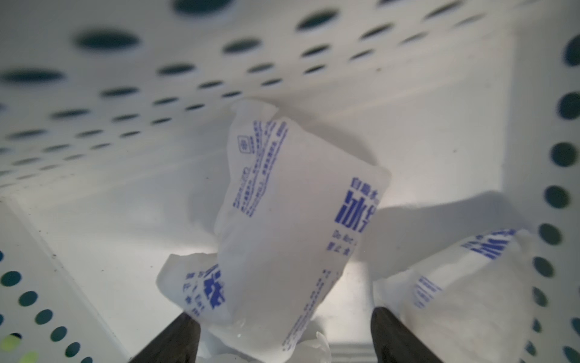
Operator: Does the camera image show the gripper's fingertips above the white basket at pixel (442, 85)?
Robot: Nope.
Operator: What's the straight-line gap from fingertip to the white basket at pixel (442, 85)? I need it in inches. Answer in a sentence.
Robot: From the fingertips, the distance to the white basket at pixel (442, 85) comes to 4.3 in.
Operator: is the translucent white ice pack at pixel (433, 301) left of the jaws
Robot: Nope
